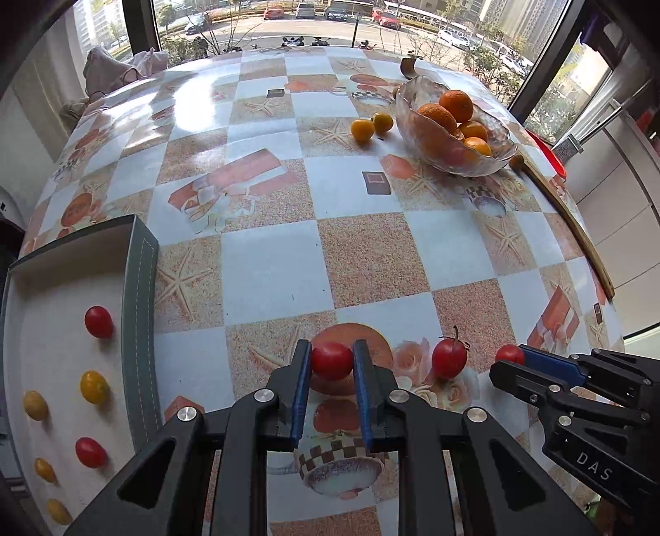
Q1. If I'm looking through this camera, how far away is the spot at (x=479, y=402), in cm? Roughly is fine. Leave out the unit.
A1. 14

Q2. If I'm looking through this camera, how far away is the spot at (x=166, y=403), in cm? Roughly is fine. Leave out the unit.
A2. 12

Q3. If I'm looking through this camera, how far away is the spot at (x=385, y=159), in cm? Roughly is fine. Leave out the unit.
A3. 20

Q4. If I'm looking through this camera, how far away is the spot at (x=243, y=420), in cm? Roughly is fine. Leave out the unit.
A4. 6

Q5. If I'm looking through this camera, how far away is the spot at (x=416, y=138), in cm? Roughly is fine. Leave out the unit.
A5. 18

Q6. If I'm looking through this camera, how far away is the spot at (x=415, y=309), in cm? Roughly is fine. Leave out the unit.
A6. 16

